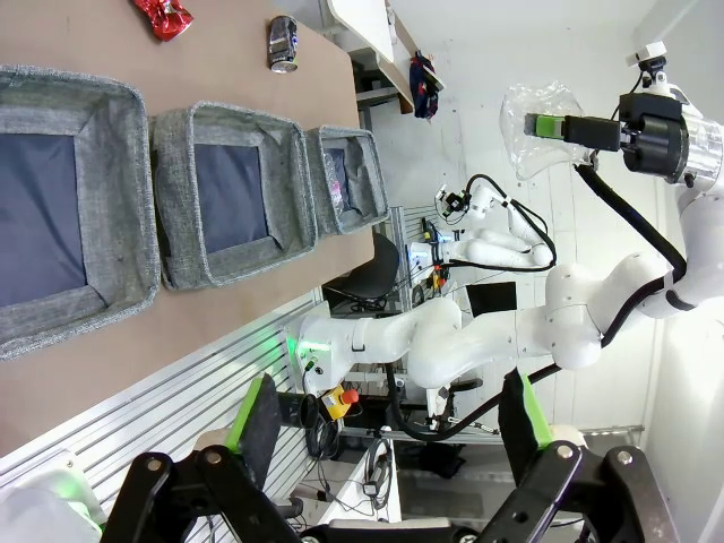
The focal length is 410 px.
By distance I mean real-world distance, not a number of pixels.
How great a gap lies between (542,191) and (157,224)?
335.1cm

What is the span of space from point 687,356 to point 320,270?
308.1cm

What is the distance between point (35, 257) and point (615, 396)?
427.9 cm

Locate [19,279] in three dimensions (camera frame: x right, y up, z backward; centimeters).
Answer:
(-32.4, -0.3, -28.3)

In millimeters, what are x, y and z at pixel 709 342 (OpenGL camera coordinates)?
(2321, -441, -2060)

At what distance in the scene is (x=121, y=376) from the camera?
397mm

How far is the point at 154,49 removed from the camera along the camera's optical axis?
435 millimetres

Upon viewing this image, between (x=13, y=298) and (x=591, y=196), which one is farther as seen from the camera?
(x=591, y=196)

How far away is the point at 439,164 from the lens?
3.506 m

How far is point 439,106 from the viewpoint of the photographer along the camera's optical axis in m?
3.369

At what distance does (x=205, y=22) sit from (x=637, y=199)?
3.498 m

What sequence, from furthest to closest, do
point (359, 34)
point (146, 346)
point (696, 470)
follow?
point (696, 470), point (359, 34), point (146, 346)

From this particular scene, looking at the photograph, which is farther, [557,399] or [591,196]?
[557,399]

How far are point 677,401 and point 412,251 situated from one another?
267.2cm

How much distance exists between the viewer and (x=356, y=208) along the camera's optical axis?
3.333ft

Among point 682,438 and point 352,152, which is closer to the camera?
point 352,152

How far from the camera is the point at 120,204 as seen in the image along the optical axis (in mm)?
371

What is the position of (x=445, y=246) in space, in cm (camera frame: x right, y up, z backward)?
(41.6, 16.7, -217.1)

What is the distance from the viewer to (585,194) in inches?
121.92

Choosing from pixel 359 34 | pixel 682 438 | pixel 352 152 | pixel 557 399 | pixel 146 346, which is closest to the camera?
pixel 146 346

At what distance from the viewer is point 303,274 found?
798mm

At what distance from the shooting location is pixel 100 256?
1.212 feet

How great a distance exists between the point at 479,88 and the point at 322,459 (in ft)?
10.512
